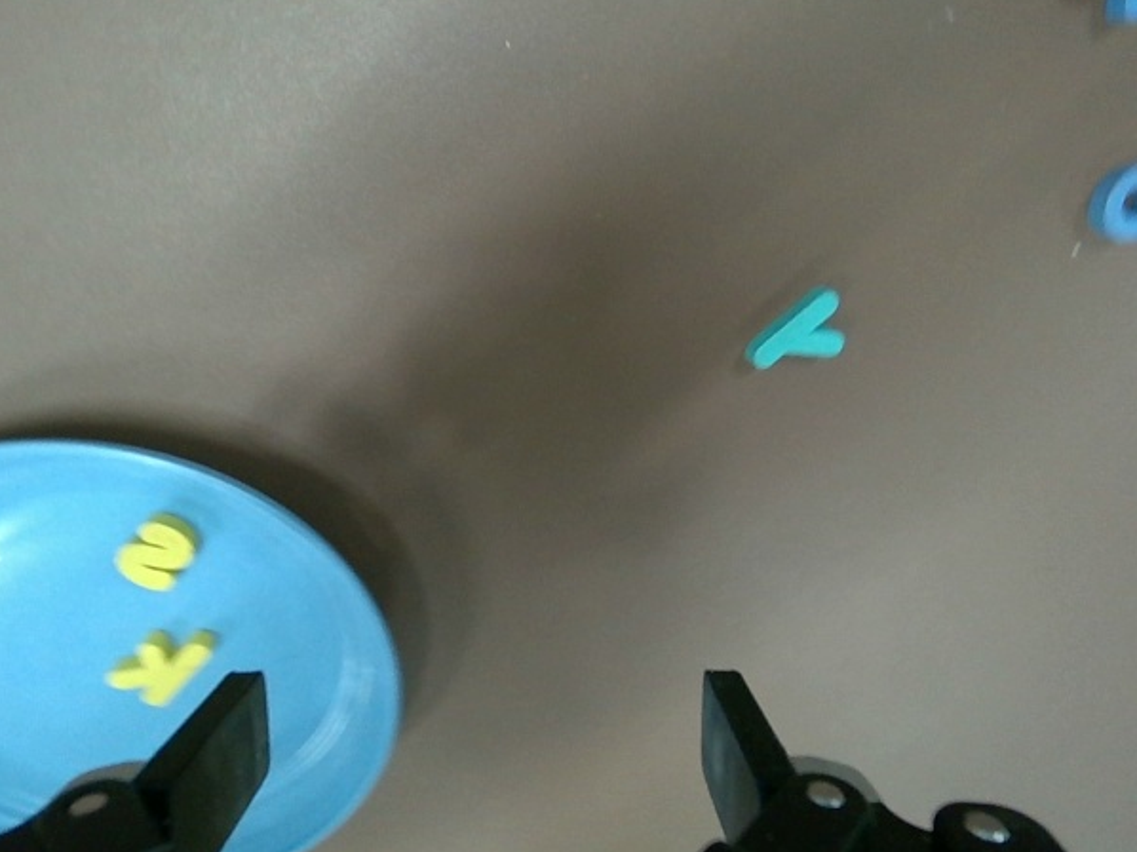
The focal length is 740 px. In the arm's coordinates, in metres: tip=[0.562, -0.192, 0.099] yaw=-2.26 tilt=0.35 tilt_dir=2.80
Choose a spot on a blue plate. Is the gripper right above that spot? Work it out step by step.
Blue plate: pixel (31, 613)
Where the gripper would land: (466, 466)
Offset right in the picture ≈ -0.152 m
Offset up in the picture ≈ -0.039 m
Picture right, in the arm's axes = (cos(yaw), sin(yaw)) = (cos(-2.26), sin(-2.26)) = (-0.636, -0.772)
Picture up, in the arm's axes = (-sin(yaw), cos(yaw)) = (0.772, -0.636)
Move = offset right * picture right + offset up * picture up = -0.152 * (-0.636, -0.772) + (-0.039) * (0.772, -0.636) = (0.067, 0.142) m
Goal = tip + move = (0.562, -0.192) + (0.067, 0.142) = (0.629, -0.050) m
Distance to move = sqrt(0.067^2 + 0.142^2) = 0.157 m
Lined up (within 0.02 m)? 0.157 >= 0.02, so no
